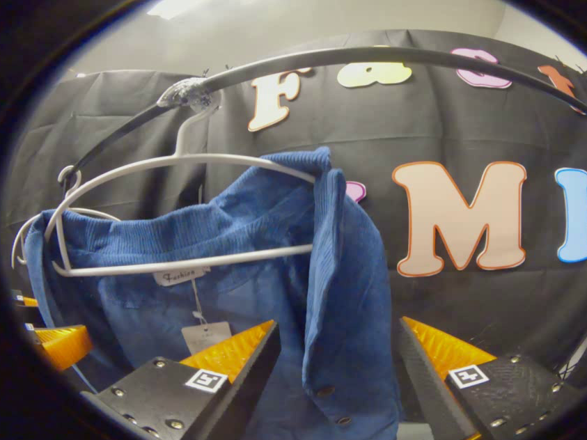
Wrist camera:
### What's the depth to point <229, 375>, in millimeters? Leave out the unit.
72

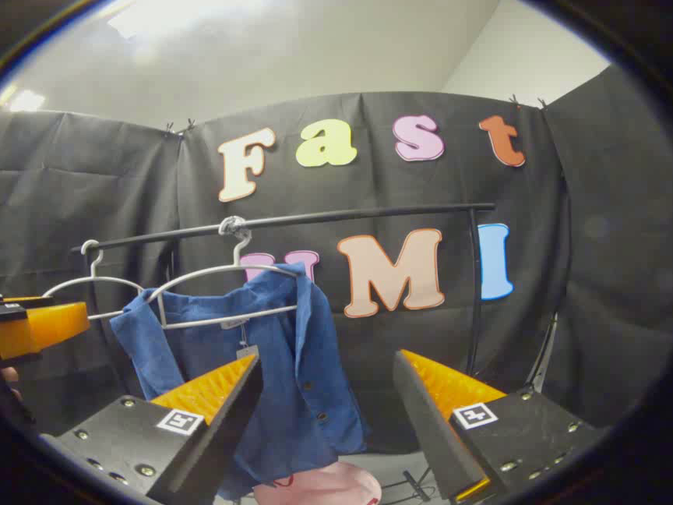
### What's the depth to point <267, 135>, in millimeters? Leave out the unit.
918

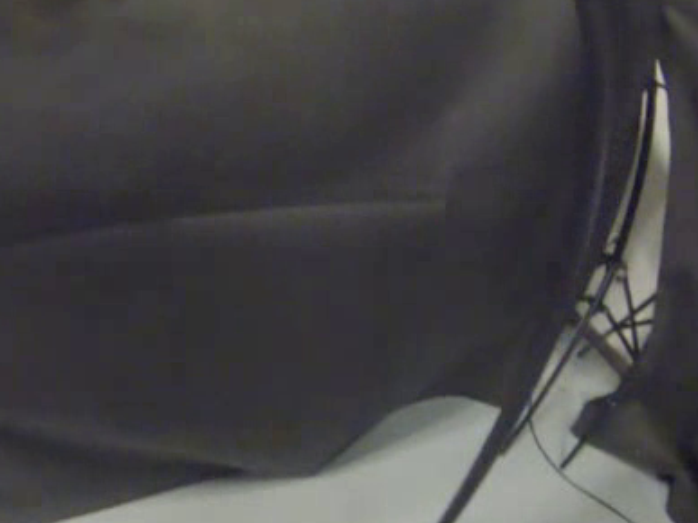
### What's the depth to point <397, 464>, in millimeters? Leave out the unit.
1107

